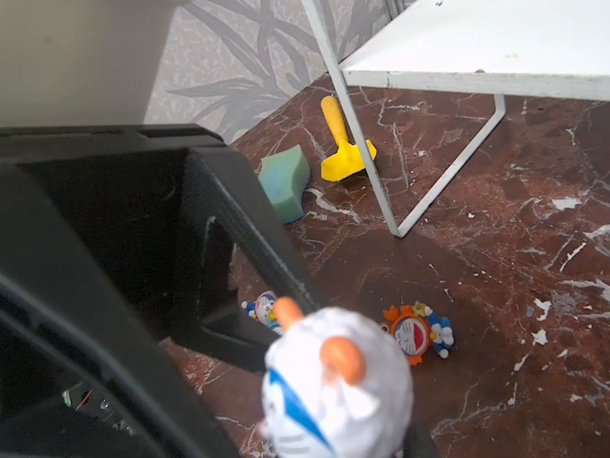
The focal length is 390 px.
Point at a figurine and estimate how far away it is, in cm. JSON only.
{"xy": [337, 383], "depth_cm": 6.7}
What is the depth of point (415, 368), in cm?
28.3
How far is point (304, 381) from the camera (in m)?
0.068
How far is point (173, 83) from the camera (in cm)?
68.2
